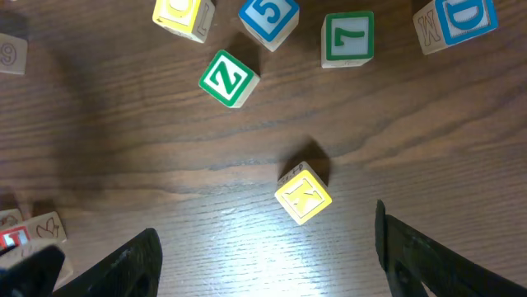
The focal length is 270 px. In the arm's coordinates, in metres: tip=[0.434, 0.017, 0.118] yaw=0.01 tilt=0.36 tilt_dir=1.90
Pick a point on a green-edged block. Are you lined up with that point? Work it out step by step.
Green-edged block: at (229, 81)
Where the gripper would land: (277, 181)
Offset right in the image ≈ -0.033 m
Offset up in the image ≈ 0.072 m
Image right, in the arm's axes = (cos(yaw), sin(yaw)) = (cos(0.01), sin(0.01)) = (1.000, 0.010)
Image up, in the arm's axes = (-sin(yaw), cos(yaw)) = (-0.010, 1.000)
Move = offset right × image right + offset up × image up = -0.033 × (1.000, 0.010) + 0.072 × (-0.010, 1.000) = (-0.034, 0.072) m
New position = tip + move = (0.434, 0.017) + (-0.034, 0.072) = (0.400, 0.089) m
Length of the move = √((-0.034)² + 0.072²) = 0.080 m
Lined up (within 0.02 m)? 0.080 ≥ 0.02, so no
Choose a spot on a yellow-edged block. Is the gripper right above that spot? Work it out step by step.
Yellow-edged block: at (302, 196)
Where the gripper would land: (277, 181)
Offset right in the image ≈ 0.018 m
Offset up in the image ≈ -0.007 m
Image right, in the arm's axes = (cos(yaw), sin(yaw)) = (cos(0.01), sin(0.01)) = (1.000, 0.010)
Image up, in the arm's axes = (-sin(yaw), cos(yaw)) = (-0.010, 1.000)
Move = offset right × image right + offset up × image up = 0.018 × (1.000, 0.010) + (-0.007) × (-0.010, 1.000) = (0.018, -0.007) m
New position = tip + move = (0.434, 0.017) + (0.018, -0.007) = (0.452, 0.010) m
Length of the move = √(0.018² + (-0.007)²) = 0.019 m
Lined up (within 0.02 m)? 0.019 < 0.02, so yes
